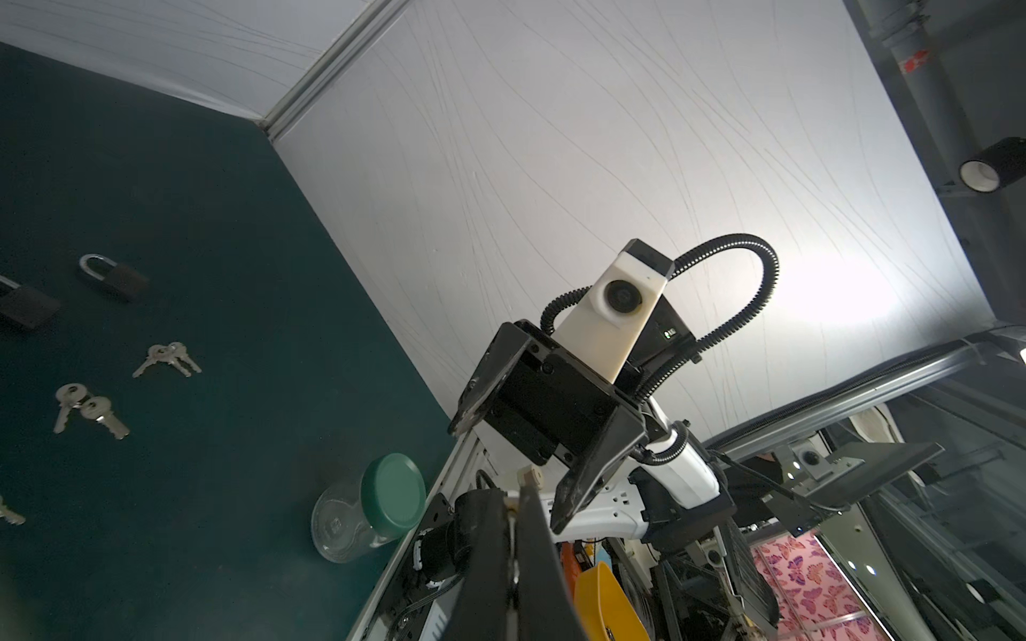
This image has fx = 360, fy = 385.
Q1. Considering only horizontal position, should the thin silver key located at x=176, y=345 be moved right or left to be centred in the frame?
A1. Right.

Q2. right or left: where does the padlock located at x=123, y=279 have to go to get to the round green lid?
A2. Right.

Q3. Is the 5.7in finger gap too small to fit the round green lid? True or false?
A3. False.

Q4. The round green lid is the goal: which vertical direction on screen gets the thin silver key there?
A4. Down.

Q5. To put the padlock at the round green lid, which way in the frame must it move? Answer with up or down.
A5. Down.

